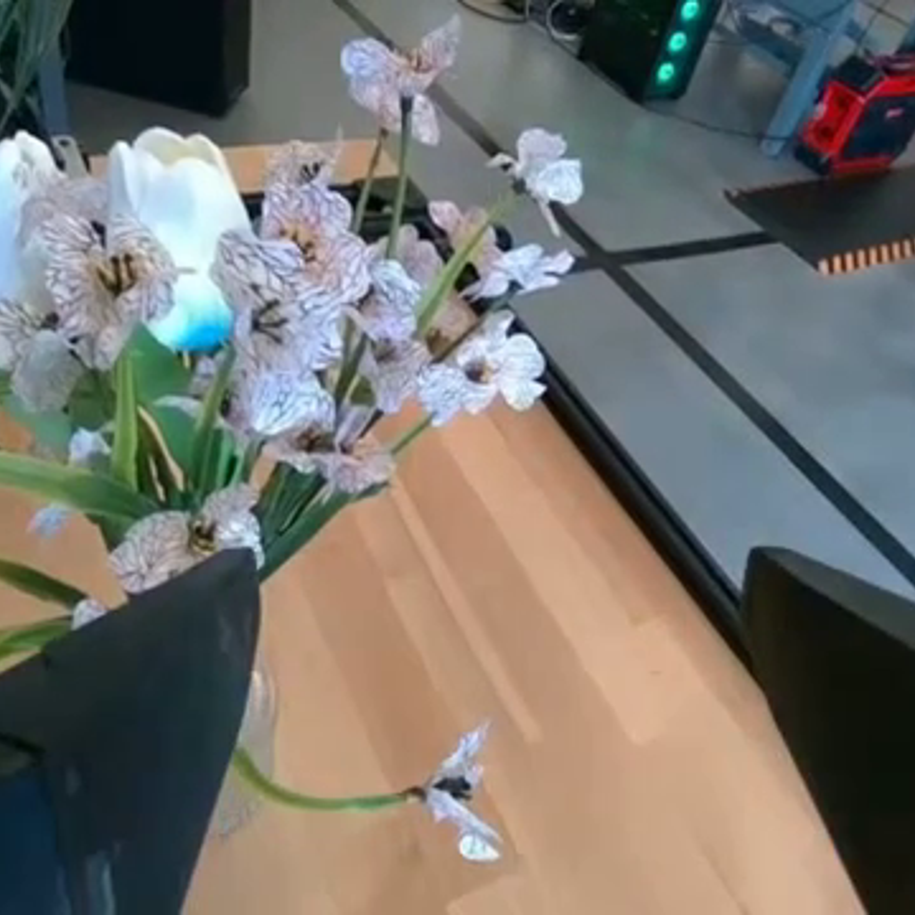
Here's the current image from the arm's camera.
Query: From the fingertips, how would one move along the gripper's axes to arrive at the white rosebud at 174,214, in meters? Format: JSON Use signs: + is left and down and forward.
Result: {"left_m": 0.063, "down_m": -0.041, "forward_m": 0.085}
